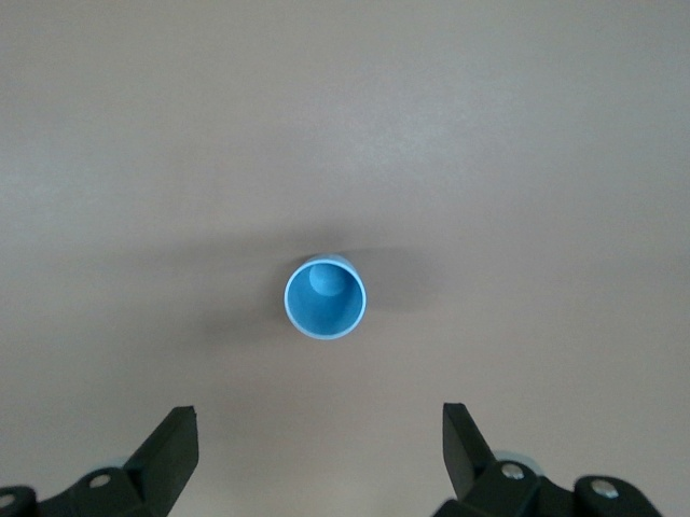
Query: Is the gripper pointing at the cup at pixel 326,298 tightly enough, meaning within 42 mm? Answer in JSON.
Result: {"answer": true}
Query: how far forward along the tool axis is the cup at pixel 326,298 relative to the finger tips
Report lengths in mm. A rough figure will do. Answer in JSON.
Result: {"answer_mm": 332}
